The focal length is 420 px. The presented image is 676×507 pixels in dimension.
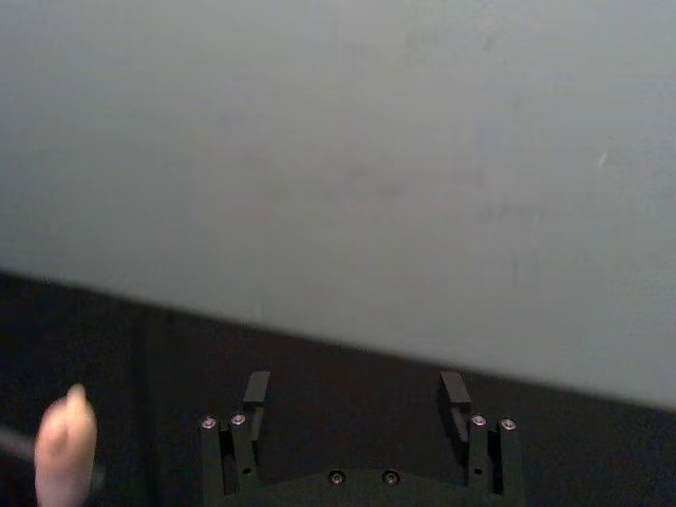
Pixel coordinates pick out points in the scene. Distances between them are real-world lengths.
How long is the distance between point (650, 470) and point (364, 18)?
391mm

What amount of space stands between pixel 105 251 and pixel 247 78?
11.47 inches

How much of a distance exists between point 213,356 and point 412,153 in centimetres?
26.7

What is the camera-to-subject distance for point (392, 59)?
0.322 m

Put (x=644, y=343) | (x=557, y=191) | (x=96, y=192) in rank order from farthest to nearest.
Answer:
(x=96, y=192)
(x=644, y=343)
(x=557, y=191)

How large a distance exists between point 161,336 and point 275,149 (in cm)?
23.1

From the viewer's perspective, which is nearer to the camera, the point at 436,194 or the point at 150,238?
the point at 436,194

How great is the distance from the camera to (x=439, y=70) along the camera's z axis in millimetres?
314

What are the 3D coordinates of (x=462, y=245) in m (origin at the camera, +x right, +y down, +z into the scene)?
(0.110, -0.007, 0.362)

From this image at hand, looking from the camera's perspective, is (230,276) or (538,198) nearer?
(538,198)

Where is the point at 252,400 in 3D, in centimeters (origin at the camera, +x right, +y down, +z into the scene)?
(-2.9, 5.1, 14.4)

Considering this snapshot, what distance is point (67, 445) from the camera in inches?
5.00

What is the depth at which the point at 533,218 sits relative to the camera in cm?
33.4

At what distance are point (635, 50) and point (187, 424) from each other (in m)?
0.421

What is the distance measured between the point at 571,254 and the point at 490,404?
0.142 metres

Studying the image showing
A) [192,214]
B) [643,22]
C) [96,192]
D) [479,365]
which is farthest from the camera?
[96,192]

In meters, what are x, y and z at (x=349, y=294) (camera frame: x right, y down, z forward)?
(0.013, 0.041, 0.418)

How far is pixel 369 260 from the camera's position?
15.63 inches

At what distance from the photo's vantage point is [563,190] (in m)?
0.320

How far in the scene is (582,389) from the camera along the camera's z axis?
0.379m

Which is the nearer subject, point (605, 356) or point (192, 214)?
point (605, 356)

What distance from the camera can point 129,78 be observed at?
15.81 inches

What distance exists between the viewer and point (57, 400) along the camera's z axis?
1.159 ft
